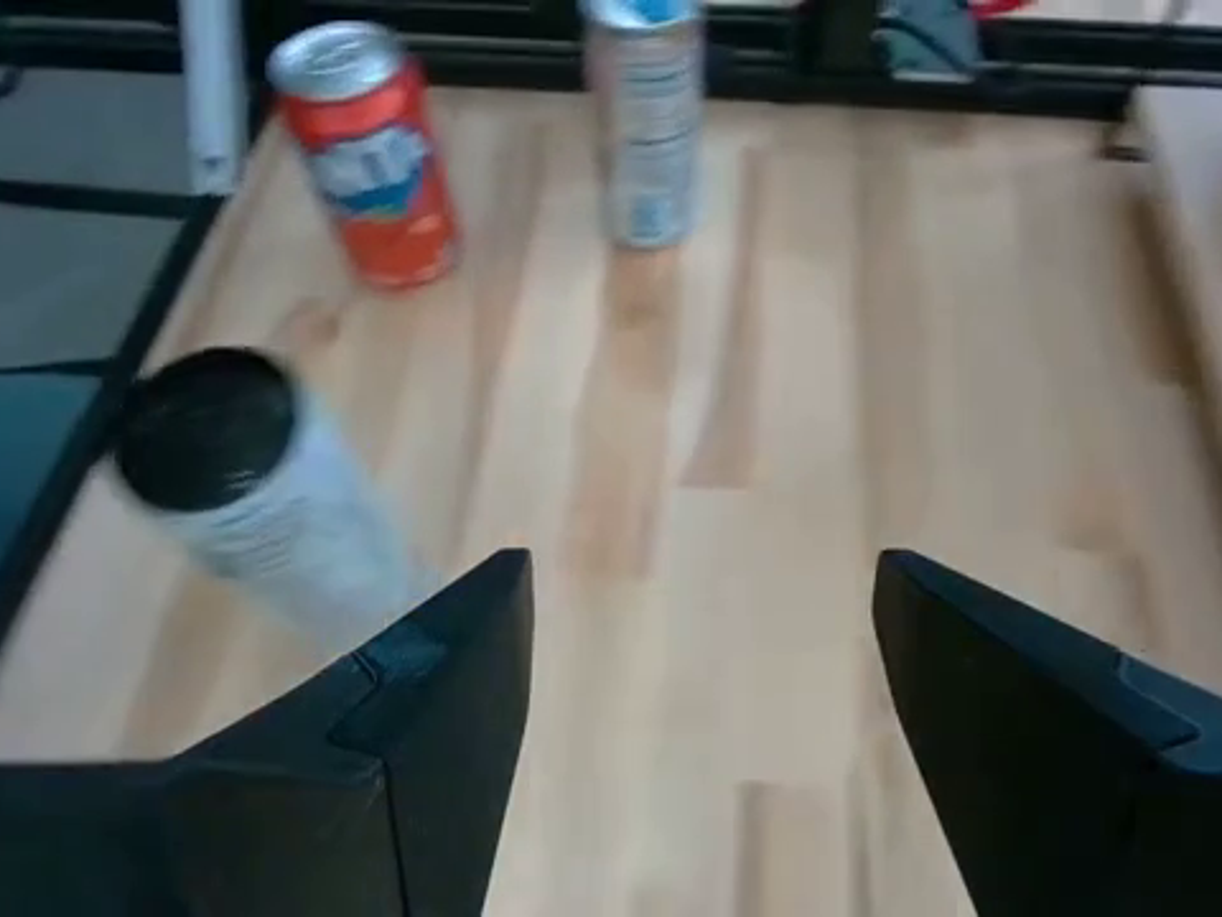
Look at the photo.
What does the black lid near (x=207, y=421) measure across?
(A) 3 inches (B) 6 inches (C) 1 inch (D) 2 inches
(D)
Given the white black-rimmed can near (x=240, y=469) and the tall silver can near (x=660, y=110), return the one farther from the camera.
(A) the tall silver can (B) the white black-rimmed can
(A)
